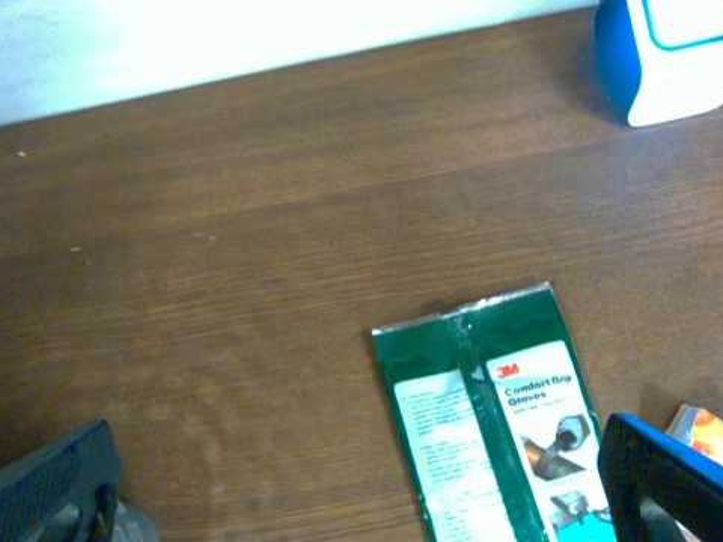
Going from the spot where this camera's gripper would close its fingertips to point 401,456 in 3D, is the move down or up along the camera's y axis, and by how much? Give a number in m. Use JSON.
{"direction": "down", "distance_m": 0.101}

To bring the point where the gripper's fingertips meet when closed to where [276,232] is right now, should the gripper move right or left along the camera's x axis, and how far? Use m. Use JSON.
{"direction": "left", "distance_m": 0.073}

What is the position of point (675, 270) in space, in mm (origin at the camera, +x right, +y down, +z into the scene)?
(246, -1, 380)

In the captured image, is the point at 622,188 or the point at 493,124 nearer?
the point at 622,188

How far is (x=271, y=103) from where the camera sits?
0.469m

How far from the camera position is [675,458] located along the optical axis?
0.075 m

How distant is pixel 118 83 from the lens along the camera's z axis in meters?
0.470

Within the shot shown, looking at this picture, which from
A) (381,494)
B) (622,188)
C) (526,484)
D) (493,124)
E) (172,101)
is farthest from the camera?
(172,101)

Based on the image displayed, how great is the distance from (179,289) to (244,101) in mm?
194

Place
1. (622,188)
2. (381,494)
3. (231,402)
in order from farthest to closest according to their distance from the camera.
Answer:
(622,188) → (231,402) → (381,494)

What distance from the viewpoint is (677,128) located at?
42.0 cm

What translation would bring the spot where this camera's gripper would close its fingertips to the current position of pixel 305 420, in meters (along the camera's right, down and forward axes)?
(-0.042, 0.079, 0.274)

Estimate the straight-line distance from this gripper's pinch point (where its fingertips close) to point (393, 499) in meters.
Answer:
0.282

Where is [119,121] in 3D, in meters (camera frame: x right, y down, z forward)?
(-0.239, -0.148, 0.480)

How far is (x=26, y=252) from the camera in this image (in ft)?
1.447

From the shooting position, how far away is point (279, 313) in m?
0.399

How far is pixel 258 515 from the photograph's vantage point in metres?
0.351

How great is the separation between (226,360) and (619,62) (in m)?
0.405

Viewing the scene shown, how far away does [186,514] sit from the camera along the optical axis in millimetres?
355

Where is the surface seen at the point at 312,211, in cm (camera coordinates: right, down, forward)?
(-4.3, -5.2, 42.7)

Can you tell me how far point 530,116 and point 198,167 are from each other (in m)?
0.307

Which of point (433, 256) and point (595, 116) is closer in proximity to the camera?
point (433, 256)

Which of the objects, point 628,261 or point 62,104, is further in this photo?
point 62,104

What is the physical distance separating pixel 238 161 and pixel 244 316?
0.148 metres

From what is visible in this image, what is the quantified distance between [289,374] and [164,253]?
6.19 inches

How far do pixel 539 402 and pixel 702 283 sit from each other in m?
0.164

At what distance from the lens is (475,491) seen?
32.8cm
